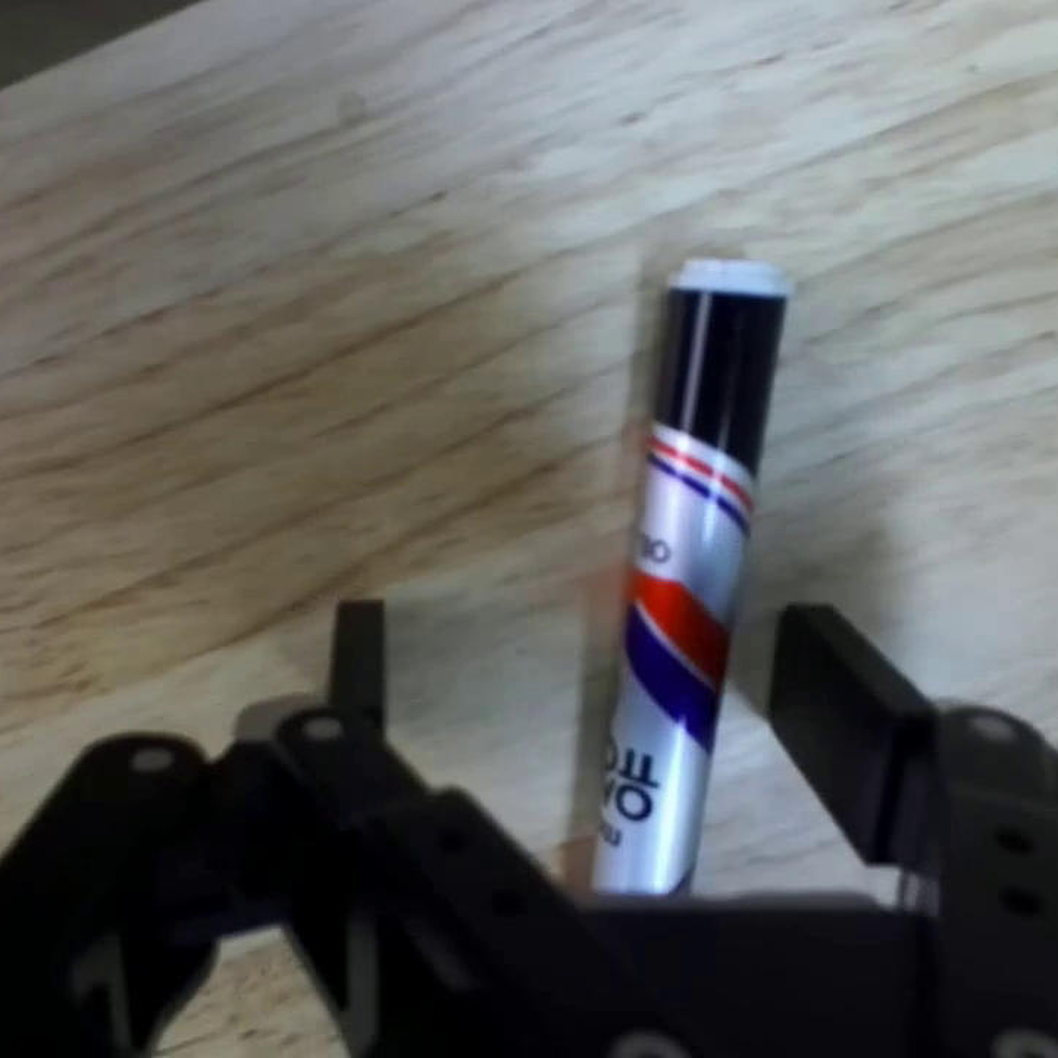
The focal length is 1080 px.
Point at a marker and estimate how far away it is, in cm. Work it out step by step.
Location: (729, 296)
Opposite edges: (633, 569), (737, 586)
Span in the image = sqrt((737 - 633)**2 + (586 - 569)**2) = 105 px
Actual span ~ 1.5 cm
Depth = focal length * actual span / span in the image = 1080 * 1.5 / 105 = 15.4 cm
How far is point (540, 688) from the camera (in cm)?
17.2
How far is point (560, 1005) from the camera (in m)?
0.074
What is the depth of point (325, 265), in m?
0.157
